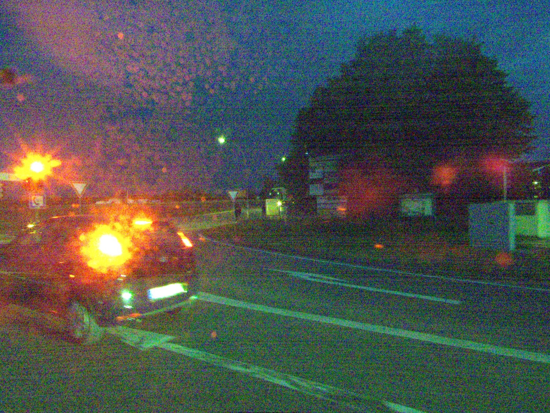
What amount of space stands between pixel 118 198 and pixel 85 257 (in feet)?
140

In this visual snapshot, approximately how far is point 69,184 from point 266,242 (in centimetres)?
925

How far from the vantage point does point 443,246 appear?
12900mm

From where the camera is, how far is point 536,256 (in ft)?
34.0

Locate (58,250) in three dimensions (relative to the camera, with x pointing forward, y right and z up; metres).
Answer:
(4.25, -2.79, -0.54)

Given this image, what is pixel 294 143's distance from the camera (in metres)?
28.2

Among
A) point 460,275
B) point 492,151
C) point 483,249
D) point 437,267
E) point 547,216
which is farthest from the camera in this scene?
point 492,151

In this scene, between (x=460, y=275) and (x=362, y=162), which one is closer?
(x=460, y=275)

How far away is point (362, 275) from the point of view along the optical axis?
327 inches

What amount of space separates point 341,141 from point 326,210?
5340 millimetres

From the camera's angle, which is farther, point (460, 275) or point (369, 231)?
point (369, 231)

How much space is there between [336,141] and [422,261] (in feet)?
57.7

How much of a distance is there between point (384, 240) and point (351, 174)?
778cm

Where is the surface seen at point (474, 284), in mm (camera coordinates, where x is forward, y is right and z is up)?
(7348, 4264, -1609)

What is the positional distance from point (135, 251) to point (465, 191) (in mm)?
22838

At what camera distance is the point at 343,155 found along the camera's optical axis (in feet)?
86.7

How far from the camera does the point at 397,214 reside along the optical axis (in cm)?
2232

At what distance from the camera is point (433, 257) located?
1026 centimetres

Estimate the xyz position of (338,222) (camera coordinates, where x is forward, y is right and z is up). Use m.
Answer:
(22.25, 4.13, -1.00)

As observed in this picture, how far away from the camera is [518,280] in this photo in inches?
291

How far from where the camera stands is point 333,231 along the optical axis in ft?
67.0

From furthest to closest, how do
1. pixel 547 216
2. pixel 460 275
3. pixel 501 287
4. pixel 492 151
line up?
1. pixel 492 151
2. pixel 547 216
3. pixel 460 275
4. pixel 501 287

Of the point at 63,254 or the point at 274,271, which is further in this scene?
the point at 274,271
